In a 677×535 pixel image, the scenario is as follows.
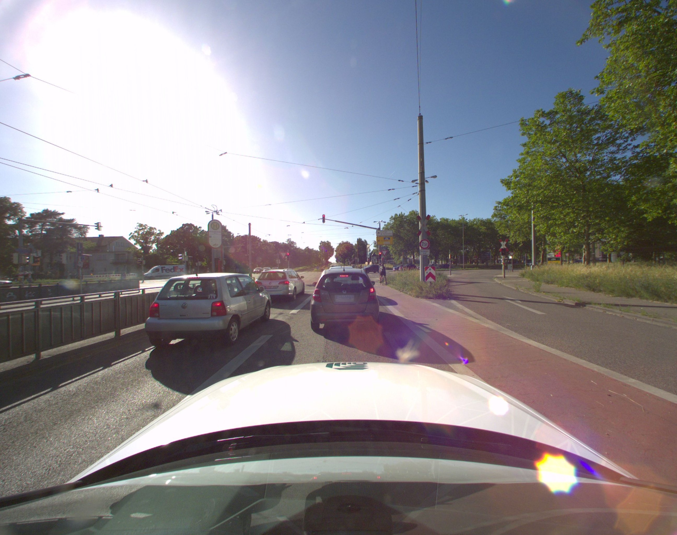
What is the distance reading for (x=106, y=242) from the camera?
253ft

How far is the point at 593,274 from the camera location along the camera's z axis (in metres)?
13.5

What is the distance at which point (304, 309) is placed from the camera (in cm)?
924

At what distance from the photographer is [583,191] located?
20213 millimetres

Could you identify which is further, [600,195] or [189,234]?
[189,234]

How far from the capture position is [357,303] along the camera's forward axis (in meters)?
5.88

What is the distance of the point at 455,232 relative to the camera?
78.3 m

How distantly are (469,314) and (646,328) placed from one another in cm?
381

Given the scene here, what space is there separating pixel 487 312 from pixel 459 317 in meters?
1.56

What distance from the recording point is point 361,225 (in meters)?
29.2

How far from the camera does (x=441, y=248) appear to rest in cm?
7871

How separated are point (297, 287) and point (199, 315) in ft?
25.3

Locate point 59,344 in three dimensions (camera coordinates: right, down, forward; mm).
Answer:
(-4992, 1356, 4458)

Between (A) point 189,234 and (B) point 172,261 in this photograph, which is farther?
(B) point 172,261

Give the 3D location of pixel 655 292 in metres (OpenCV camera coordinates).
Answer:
(11.23, 0.94, 9.12)

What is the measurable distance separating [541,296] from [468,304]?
558 cm

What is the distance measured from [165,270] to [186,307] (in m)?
51.4

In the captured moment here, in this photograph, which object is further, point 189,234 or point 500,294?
point 189,234

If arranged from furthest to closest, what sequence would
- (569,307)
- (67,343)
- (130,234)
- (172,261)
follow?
(172,261)
(130,234)
(569,307)
(67,343)

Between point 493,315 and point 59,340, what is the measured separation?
1011 cm

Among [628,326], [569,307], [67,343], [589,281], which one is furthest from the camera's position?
[589,281]

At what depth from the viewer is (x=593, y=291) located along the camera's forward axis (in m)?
12.1

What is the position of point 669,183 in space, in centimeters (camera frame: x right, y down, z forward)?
(1384, -346, 1074)
